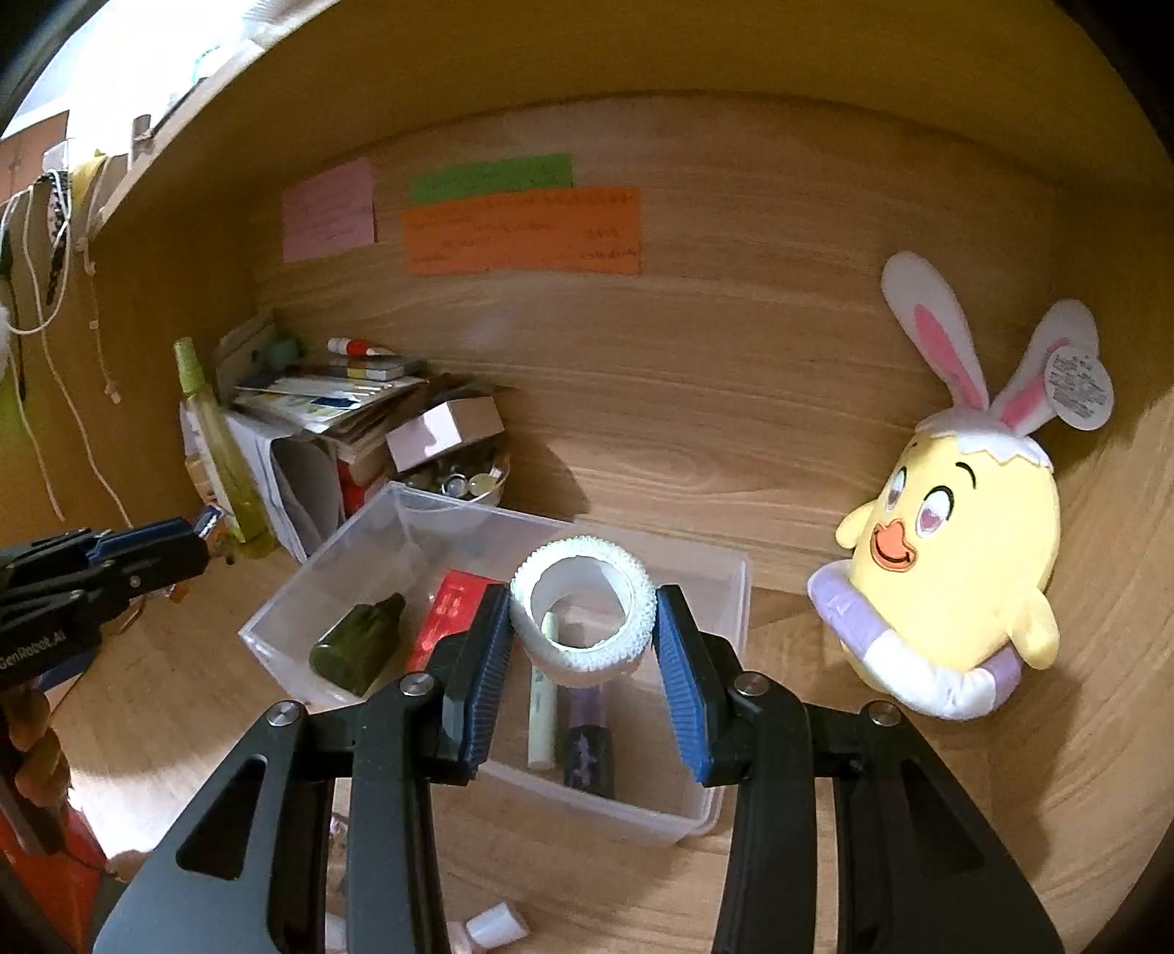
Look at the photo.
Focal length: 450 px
A shout from the camera bounces off each object. Which of the white tape roll or the dark green bottle seen at <352, 654> sends its echo back quicker?
(A) the white tape roll
(B) the dark green bottle
A
Flicking between left and right images of a stereo camera here, which would appear to jump more: the white tape roll or the dark green bottle seen at <352, 654>?
(A) the dark green bottle
(B) the white tape roll
B
In this photo, which edge of the dark green bottle seen at <352, 654> faces toward the white tape roll: left or right?
(A) right
(B) left
A
Looking at this photo, which side of the dark green bottle seen at <352, 654> holds the white tape roll, left or right?
(A) right
(B) left
A
Would panning the wrist camera slightly left bring the yellow bunny-eared plush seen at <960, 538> nearer the image centre?
(A) yes
(B) no
B
